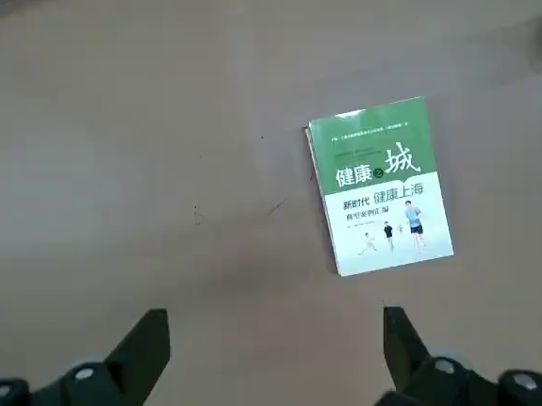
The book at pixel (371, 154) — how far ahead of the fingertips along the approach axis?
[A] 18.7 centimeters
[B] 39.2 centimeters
B
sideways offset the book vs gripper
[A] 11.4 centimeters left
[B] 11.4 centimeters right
B
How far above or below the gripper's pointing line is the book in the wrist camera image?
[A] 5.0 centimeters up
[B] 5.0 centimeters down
A
